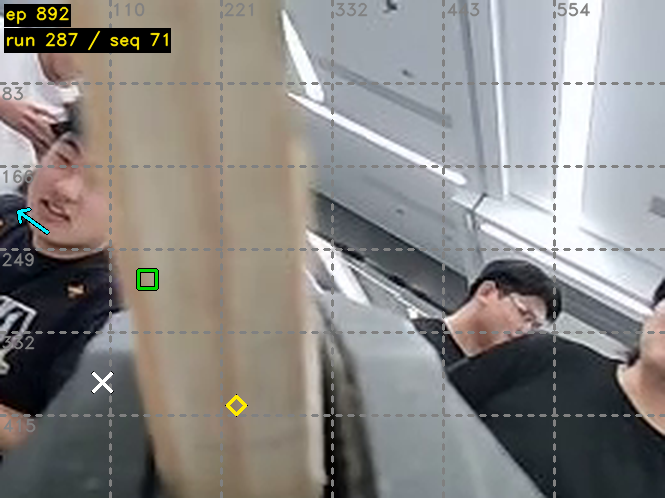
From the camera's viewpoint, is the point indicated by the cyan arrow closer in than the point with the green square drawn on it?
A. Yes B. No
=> B
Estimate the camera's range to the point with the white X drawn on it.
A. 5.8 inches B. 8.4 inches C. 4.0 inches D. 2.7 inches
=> D
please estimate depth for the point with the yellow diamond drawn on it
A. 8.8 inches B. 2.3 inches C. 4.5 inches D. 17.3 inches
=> B
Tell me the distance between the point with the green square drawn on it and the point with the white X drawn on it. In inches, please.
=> 0.8 inches
